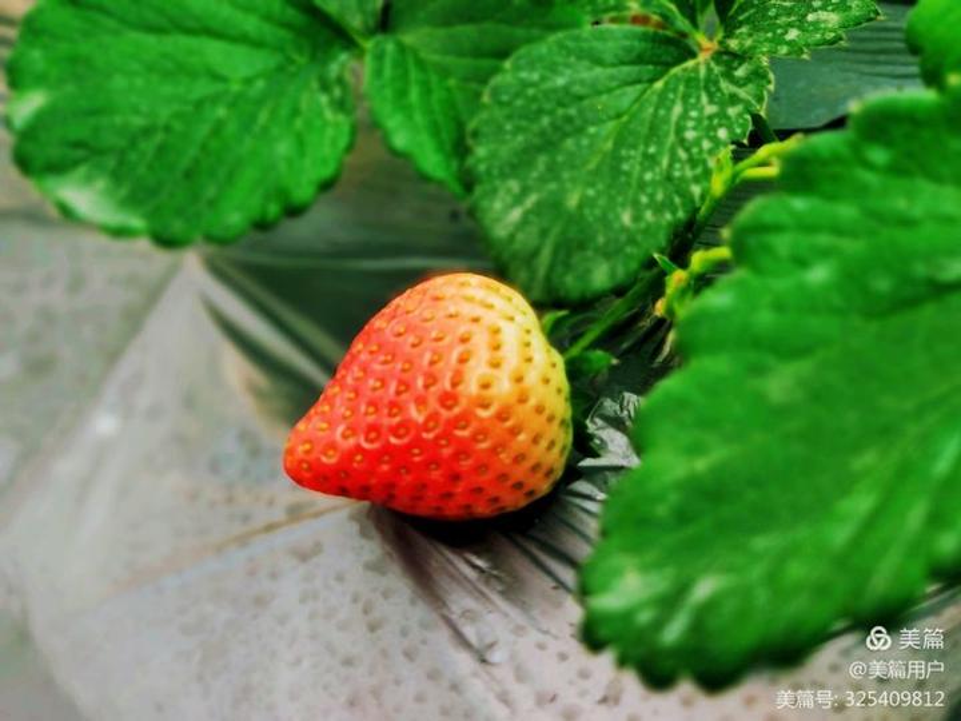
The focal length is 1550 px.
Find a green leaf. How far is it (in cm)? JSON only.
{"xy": [602, 151], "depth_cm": 22.5}
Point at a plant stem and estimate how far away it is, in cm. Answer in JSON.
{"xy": [697, 226], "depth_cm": 24.2}
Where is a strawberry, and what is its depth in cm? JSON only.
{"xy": [442, 406], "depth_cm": 23.6}
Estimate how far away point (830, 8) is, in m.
0.230
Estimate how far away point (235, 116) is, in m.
0.221
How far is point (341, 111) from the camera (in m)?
0.226
